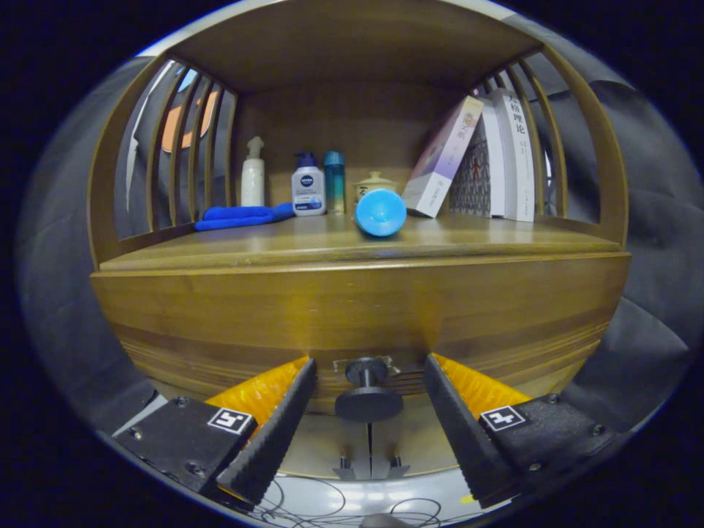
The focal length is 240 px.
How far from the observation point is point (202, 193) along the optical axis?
1.107ft

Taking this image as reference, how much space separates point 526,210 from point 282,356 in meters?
0.357

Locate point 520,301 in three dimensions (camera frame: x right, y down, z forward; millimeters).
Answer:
(108, 28, 122)

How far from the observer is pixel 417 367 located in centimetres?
13.9

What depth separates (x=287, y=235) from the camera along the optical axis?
19.0 cm

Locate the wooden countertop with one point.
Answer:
(516, 238)

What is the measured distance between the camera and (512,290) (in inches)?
4.71

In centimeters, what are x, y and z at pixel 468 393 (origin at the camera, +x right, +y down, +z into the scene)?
(5.6, 7.3, 8.7)

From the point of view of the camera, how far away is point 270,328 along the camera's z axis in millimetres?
129

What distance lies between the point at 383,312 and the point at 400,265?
0.031m

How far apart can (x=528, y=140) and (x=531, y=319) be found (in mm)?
313

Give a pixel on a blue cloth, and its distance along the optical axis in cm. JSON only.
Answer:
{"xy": [241, 216], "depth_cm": 32.1}

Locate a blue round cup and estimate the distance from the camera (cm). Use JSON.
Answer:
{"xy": [380, 213], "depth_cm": 14.2}

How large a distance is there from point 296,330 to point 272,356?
0.108 feet

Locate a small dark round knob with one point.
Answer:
[368,392]

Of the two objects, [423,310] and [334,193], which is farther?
[334,193]

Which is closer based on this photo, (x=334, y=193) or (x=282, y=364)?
(x=282, y=364)

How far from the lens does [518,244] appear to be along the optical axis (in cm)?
11.9

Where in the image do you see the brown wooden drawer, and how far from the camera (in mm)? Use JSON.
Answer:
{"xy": [362, 308], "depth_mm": 124}

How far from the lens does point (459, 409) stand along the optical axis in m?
0.074

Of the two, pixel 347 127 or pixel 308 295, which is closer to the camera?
pixel 308 295

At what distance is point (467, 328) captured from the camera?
129 millimetres
